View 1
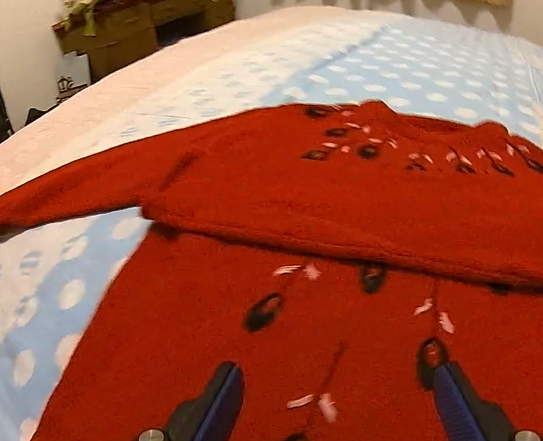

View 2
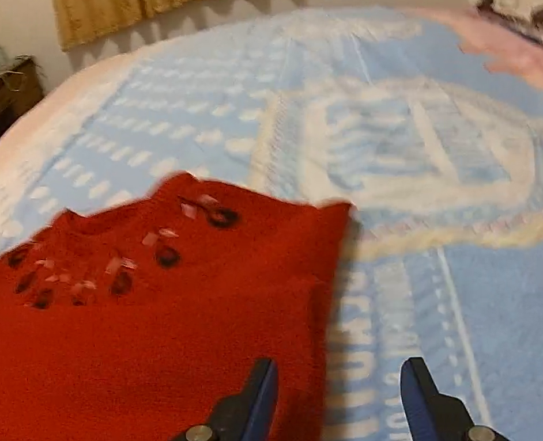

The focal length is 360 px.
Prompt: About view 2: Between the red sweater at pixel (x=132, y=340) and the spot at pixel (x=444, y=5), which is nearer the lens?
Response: The red sweater at pixel (x=132, y=340)

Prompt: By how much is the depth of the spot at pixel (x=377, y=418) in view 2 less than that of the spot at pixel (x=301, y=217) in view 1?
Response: 111 millimetres

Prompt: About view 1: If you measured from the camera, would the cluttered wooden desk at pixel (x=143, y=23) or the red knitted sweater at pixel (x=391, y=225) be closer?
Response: The red knitted sweater

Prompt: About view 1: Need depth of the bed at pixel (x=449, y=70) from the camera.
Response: Approximately 549 millimetres

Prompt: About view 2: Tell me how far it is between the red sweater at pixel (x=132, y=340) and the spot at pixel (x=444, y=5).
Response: Approximately 2282 millimetres

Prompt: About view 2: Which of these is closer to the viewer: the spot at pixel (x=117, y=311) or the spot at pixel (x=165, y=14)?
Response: The spot at pixel (x=117, y=311)

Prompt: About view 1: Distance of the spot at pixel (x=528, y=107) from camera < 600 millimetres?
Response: Yes

